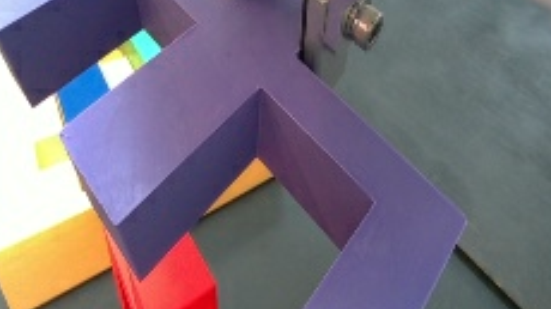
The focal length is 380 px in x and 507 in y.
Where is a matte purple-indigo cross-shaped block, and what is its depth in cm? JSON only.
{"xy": [228, 87], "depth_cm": 12.0}
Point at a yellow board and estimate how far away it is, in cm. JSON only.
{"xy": [44, 235], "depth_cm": 24.3}
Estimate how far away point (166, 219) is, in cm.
11.2
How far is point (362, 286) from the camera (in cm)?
9.2
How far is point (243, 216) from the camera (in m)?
0.328
